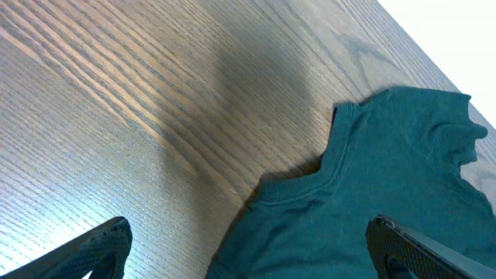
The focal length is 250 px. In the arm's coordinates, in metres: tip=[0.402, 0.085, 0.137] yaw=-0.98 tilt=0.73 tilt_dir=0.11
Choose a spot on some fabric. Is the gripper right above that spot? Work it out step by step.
Fabric: at (404, 136)
Where the gripper would land: (187, 202)
Error right in the picture: about 0.284 m
Error up in the picture: about 0.082 m
Picture right, in the arm's axes = (cos(yaw), sin(yaw)) = (cos(-0.98), sin(-0.98)) = (0.557, -0.830)
Picture up, in the arm's axes = (-sin(yaw), cos(yaw)) = (0.830, 0.557)
Move = error right * picture right + error up * picture up = 0.284 * (0.557, -0.830) + 0.082 * (0.830, 0.557) = (0.226, -0.190) m
Target = tip + move = (0.402, 0.085) + (0.226, -0.190) = (0.628, -0.105) m
Length of the move = sqrt(0.226^2 + (-0.190)^2) = 0.295 m
Lined up (within 0.02 m)? 0.295 >= 0.02, so no
